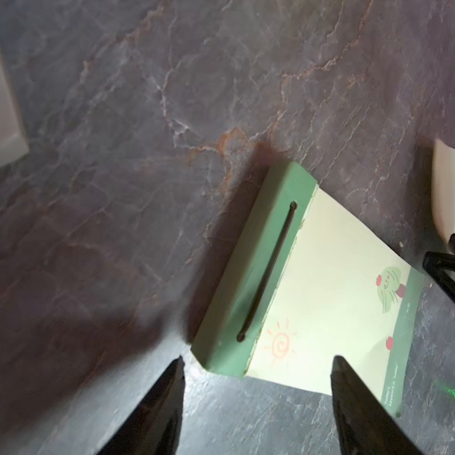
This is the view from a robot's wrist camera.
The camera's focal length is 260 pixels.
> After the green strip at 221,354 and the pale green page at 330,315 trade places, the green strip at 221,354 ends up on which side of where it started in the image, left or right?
Right.
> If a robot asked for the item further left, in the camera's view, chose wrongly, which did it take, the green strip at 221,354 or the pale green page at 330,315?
The pale green page.
